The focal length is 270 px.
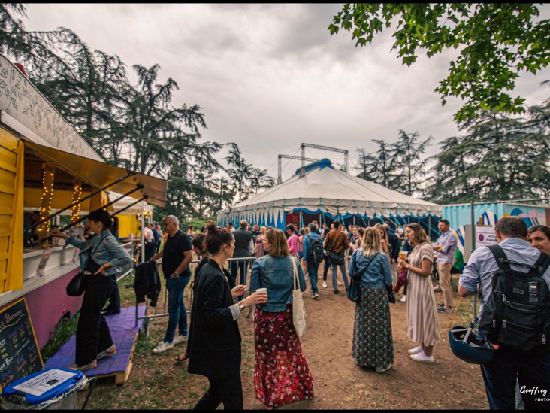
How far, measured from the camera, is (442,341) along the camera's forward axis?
177 inches

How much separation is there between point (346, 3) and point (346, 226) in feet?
56.1

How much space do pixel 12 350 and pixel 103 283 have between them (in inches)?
37.8

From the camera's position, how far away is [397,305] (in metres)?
6.32

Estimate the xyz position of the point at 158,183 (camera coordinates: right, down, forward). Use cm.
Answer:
(-205, -41, 475)

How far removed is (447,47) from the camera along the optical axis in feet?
13.2

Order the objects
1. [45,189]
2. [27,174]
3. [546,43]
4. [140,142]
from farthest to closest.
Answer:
[140,142] > [27,174] > [45,189] > [546,43]

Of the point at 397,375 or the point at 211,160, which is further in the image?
the point at 211,160

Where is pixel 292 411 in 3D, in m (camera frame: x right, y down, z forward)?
(0.20, 2.24, 2.90)

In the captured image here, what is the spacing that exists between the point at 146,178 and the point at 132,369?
9.11 feet

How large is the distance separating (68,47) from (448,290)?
62.1 feet

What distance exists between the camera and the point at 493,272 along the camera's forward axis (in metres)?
2.17

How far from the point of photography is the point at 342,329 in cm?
506

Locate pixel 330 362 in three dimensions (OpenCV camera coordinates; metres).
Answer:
(0.83, 2.31, 3.90)

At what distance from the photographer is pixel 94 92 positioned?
569 inches

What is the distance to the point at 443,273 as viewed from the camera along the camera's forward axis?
6.18 m

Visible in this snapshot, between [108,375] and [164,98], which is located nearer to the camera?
[108,375]

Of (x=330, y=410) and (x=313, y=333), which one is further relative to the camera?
(x=313, y=333)

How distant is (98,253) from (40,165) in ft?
9.77

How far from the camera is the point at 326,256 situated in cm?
784

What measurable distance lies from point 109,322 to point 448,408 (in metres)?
5.33

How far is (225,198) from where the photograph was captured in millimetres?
16646

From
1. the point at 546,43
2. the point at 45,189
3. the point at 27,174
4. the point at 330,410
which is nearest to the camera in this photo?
the point at 330,410
